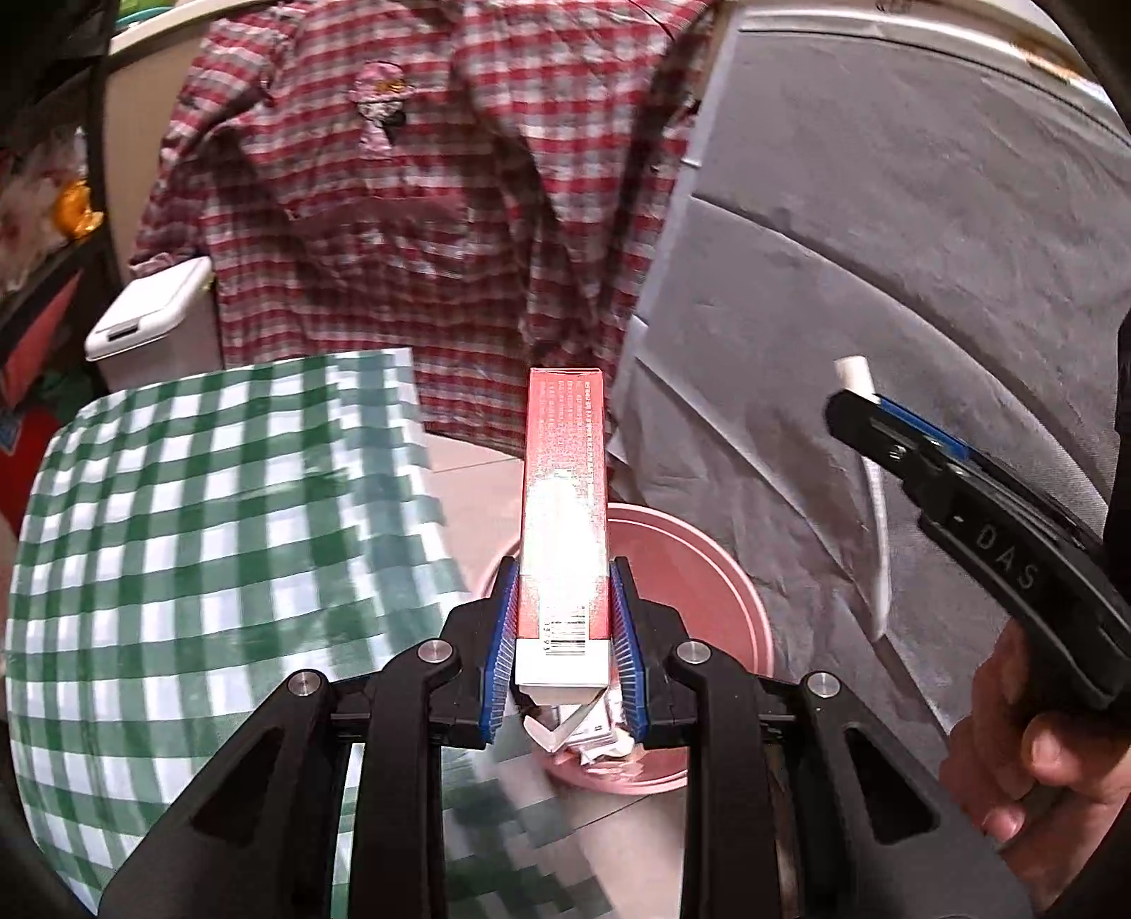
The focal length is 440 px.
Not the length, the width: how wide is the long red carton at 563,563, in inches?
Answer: 0.9 inches, roughly.
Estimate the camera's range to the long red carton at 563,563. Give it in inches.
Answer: 4.7 inches, roughly.
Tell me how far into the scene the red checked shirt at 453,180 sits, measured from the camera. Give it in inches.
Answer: Approximately 18.7 inches.
